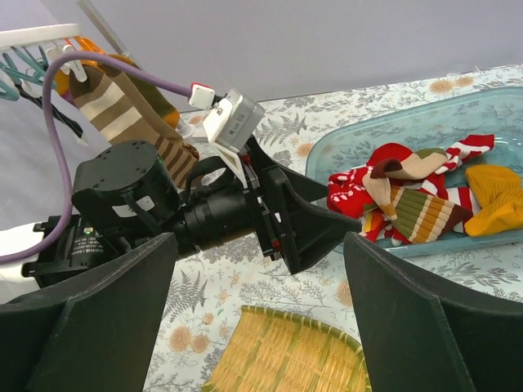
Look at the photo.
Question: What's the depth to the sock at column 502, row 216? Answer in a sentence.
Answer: The sock at column 502, row 216 appears at a camera distance of 0.348 m.

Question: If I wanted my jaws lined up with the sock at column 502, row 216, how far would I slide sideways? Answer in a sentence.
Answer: The sideways correction needed to align the end effector with the sock at column 502, row 216 is 0.264 m to the right.

